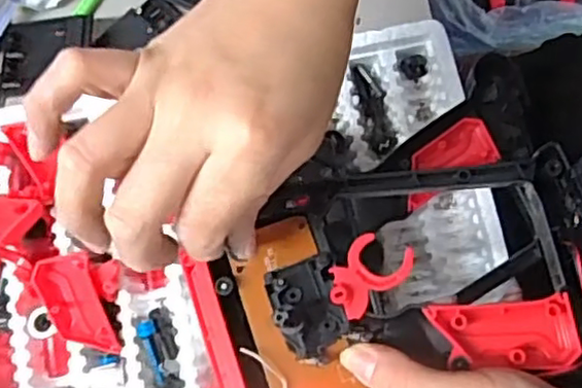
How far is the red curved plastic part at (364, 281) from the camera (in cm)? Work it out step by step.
Endpoints: (342, 308), (412, 247)
True span ≈ 4.2 cm
Span in the image = √((412 − 342)² + (308 − 247)²) = 93 px
Focal length ≈ 670 px
Distance = focal length × true span / span in the image = 670 × 4.2 / 93 = 30.3 cm
